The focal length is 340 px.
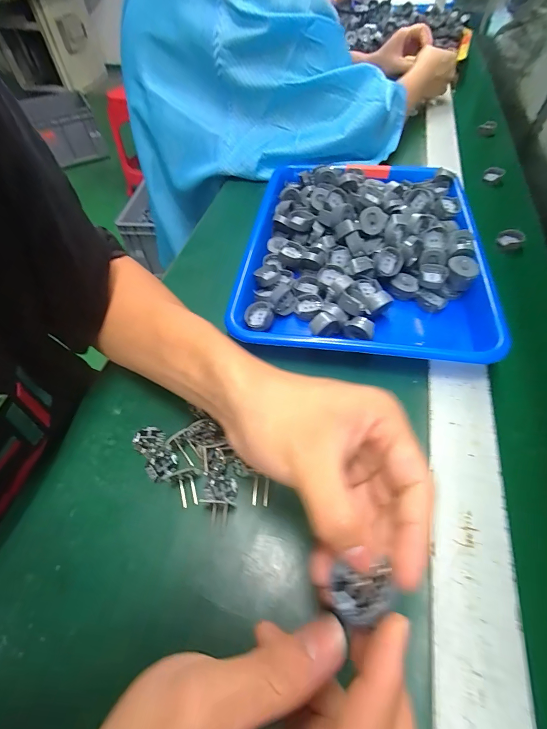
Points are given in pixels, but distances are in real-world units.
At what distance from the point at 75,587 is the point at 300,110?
0.600 meters

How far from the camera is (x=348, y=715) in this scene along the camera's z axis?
109 millimetres

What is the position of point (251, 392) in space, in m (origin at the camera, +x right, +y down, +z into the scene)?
(-0.012, 0.015, 0.182)

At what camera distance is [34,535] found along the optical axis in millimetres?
238

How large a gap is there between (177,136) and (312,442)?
56.9 centimetres

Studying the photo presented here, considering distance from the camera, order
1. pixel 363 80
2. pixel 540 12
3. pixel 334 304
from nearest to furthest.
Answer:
pixel 334 304, pixel 363 80, pixel 540 12

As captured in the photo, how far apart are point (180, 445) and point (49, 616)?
4.98 inches

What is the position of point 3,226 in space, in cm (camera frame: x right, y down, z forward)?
(-14.1, -7.2, 17.7)

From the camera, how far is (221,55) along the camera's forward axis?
45.3 centimetres

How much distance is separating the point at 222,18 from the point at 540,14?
1.201 m

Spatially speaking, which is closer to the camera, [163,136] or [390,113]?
[390,113]

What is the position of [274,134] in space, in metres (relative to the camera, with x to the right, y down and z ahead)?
(0.002, -0.348, 0.511)

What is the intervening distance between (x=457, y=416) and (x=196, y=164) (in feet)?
1.691

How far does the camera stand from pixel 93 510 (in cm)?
24.3

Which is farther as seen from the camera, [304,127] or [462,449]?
[304,127]

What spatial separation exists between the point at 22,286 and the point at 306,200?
32.9 centimetres

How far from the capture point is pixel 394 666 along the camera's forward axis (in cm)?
11.4

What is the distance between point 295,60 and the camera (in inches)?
17.94

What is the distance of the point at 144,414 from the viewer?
11.42 inches

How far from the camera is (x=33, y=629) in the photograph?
0.205 meters

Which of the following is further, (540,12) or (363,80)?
(540,12)

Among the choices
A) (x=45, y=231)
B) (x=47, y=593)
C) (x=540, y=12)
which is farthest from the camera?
(x=540, y=12)

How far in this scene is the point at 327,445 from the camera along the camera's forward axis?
15.6 centimetres
